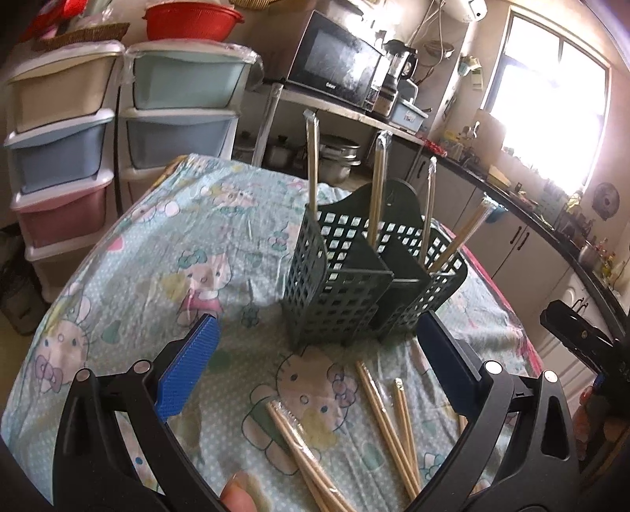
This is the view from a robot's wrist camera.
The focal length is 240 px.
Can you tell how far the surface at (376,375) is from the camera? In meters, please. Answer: 0.224
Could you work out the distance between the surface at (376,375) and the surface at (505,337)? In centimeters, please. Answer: 29.1
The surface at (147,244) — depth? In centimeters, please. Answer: 26.4
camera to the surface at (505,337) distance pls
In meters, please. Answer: 0.312
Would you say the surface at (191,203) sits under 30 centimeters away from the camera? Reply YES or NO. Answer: NO
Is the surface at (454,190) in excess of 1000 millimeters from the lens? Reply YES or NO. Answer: YES
